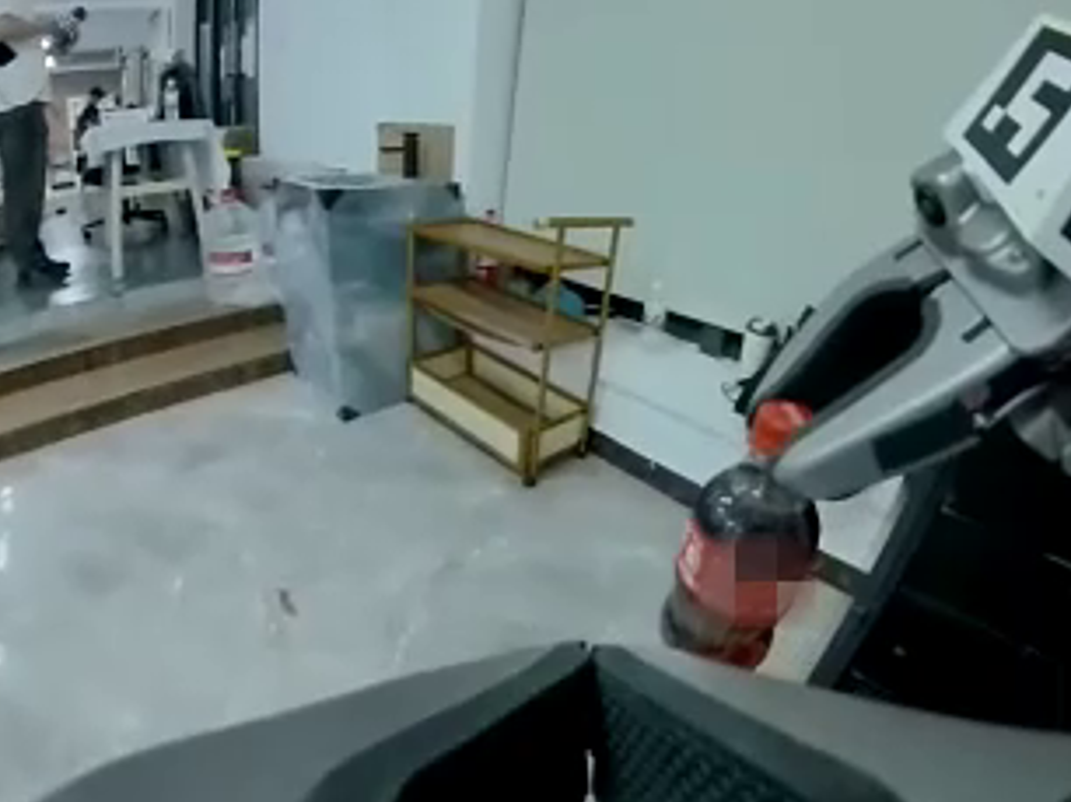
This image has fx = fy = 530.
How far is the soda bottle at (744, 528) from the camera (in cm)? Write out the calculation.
Actual span: about 5.4 cm
Edge pixels: (696, 512), (815, 552)
Span in pixels = sqrt((815 - 696)^2 + (552 - 512)^2) = 126 px
Distance = focal length * actual span / span in pixels = 530 * 5.4 / 126 = 22.7 cm
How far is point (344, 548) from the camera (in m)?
1.318
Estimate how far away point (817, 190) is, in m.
1.303
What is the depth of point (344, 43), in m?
2.234
